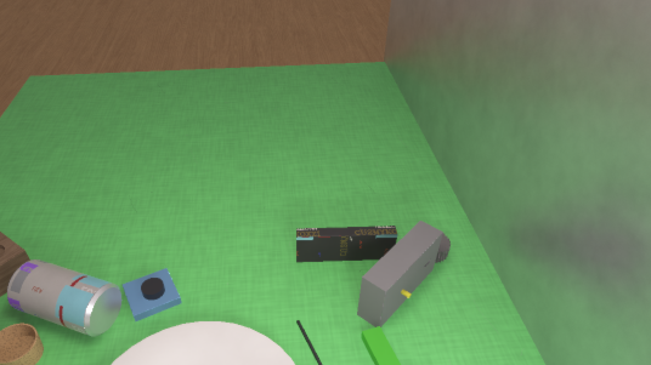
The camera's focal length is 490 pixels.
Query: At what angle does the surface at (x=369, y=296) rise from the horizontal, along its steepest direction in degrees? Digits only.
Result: 90
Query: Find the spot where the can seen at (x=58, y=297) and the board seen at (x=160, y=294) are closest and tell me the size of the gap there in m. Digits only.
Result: 0.009
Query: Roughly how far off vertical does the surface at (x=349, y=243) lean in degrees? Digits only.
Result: 0
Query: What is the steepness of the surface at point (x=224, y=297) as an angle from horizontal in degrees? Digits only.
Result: 0
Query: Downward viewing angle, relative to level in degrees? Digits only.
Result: 38
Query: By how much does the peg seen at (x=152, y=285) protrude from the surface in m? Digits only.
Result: 0.011
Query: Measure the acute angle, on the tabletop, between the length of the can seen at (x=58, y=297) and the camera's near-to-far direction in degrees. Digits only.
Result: 74
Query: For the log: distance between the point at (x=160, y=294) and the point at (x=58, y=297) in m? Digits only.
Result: 0.119
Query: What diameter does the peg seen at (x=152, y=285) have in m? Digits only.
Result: 0.029
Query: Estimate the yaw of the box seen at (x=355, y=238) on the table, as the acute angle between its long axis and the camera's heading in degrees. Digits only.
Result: 83
